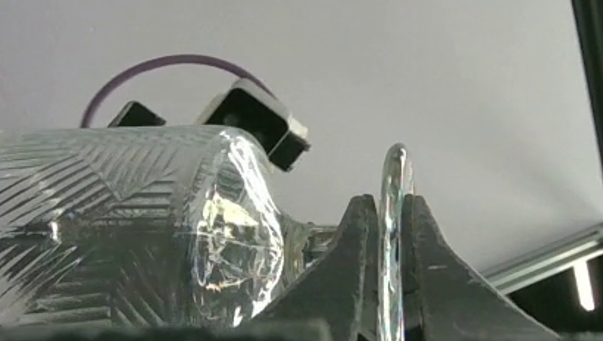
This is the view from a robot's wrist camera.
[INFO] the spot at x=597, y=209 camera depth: 87.4 cm
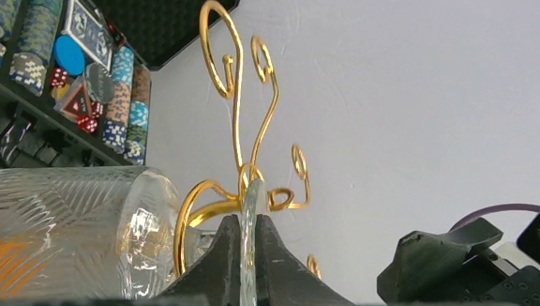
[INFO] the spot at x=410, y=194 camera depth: 70.2 cm
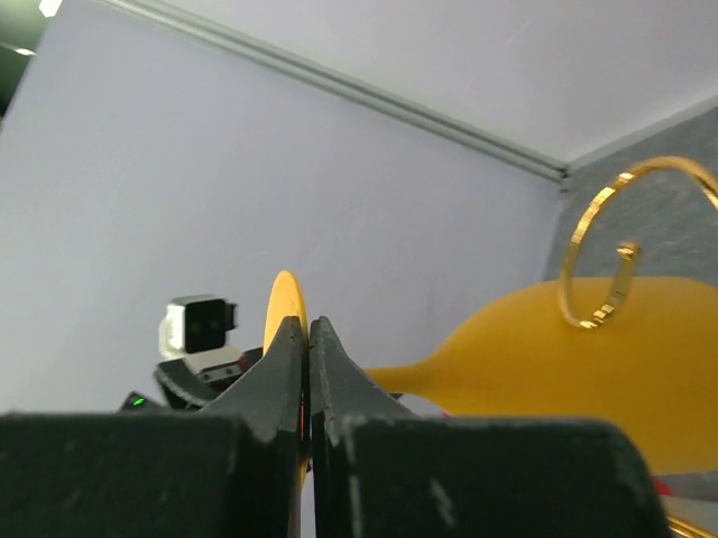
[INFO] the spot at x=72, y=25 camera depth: 76.1 cm
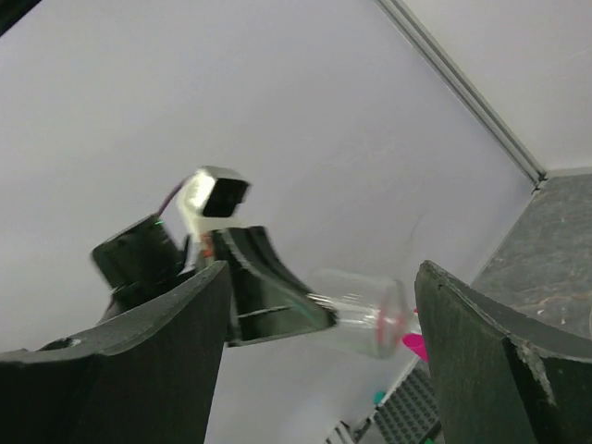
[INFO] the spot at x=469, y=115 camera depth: 87.0 cm
